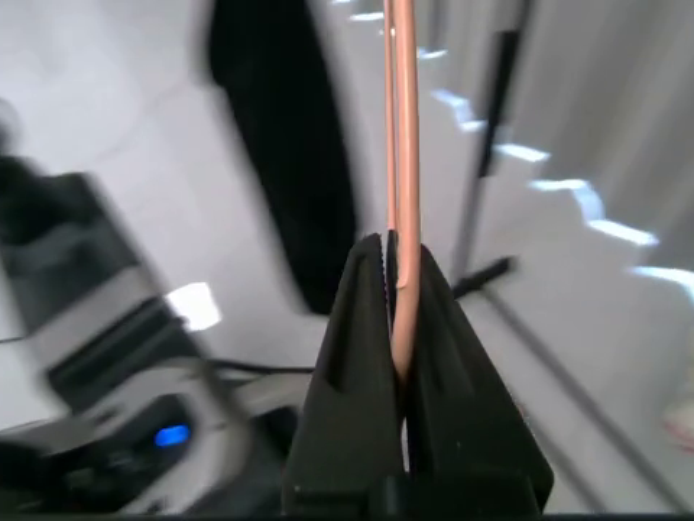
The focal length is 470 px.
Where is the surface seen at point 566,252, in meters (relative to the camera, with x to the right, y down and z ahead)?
(0.625, -0.022, 1.321)

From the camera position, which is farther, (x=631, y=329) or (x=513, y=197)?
(x=513, y=197)

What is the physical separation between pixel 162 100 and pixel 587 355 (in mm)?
1766

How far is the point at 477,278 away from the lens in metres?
1.284

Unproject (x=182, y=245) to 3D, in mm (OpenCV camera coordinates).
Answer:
(-509, -46, 1438)

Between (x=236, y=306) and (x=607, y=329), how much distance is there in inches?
38.80

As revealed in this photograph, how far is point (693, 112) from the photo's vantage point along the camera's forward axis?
3.625ft

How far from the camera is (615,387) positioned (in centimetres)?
109.7

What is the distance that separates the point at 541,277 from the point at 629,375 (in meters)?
0.325

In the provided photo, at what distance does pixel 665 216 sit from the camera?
4.209 ft

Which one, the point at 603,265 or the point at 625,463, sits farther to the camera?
the point at 603,265

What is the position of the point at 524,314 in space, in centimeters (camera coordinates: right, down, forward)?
(47.0, 14.5, 123.0)

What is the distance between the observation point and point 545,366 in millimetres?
1142

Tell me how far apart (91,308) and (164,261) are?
0.963m

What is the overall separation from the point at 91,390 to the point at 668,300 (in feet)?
4.319

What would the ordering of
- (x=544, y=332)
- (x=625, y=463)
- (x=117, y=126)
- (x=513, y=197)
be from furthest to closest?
(x=117, y=126) > (x=513, y=197) > (x=544, y=332) > (x=625, y=463)

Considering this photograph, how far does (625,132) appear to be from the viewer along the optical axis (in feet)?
4.299

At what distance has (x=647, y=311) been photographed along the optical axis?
1.190 metres

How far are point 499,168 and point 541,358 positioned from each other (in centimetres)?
65.5

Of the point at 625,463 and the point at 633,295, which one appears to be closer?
the point at 625,463

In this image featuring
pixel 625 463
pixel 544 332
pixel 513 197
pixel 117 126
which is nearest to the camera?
pixel 625 463

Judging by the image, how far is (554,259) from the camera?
131.4 cm

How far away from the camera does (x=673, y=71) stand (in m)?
1.109
